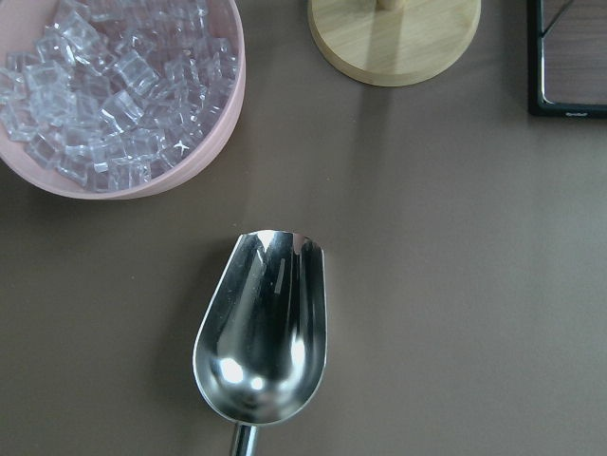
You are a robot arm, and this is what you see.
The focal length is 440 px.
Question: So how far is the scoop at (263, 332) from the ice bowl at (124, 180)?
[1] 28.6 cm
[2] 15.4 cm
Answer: 2

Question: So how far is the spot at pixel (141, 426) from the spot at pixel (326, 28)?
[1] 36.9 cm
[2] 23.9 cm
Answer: 1

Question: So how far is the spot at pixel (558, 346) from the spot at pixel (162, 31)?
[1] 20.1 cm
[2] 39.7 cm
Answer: 2

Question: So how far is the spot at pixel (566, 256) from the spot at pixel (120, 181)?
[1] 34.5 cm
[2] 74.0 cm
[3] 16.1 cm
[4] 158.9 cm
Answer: 1

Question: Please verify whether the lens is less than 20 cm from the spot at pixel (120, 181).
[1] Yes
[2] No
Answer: 2

